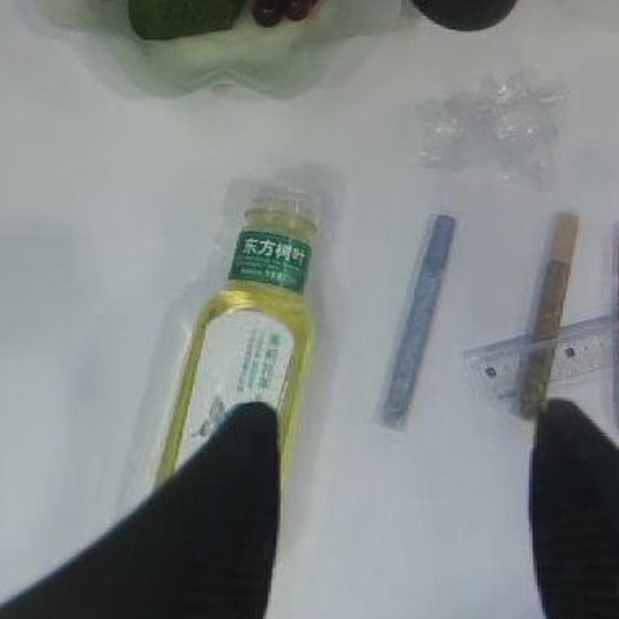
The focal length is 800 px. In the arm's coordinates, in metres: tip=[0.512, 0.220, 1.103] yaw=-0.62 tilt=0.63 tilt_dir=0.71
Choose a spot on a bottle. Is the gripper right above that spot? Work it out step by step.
Bottle: at (240, 363)
Spot straight below the gripper: (294, 447)
Offset right in the image ≈ -0.030 m
Offset up in the image ≈ 0.040 m
Image right, in the arm's axes = (cos(yaw), sin(yaw)) = (cos(-0.62), sin(-0.62)) = (0.814, -0.581)
Image up, in the arm's axes = (-sin(yaw), cos(yaw)) = (0.581, 0.814)
Move = offset right × image right + offset up × image up = -0.030 × (0.814, -0.581) + 0.040 × (0.581, 0.814) = (-0.001, 0.050) m
New position = tip + move = (0.512, 0.220) + (-0.001, 0.050) = (0.511, 0.270) m
Length of the move = √((-0.001)² + 0.050²) = 0.050 m
Lined up (within 0.02 m)? 0.050 ≥ 0.02, so no
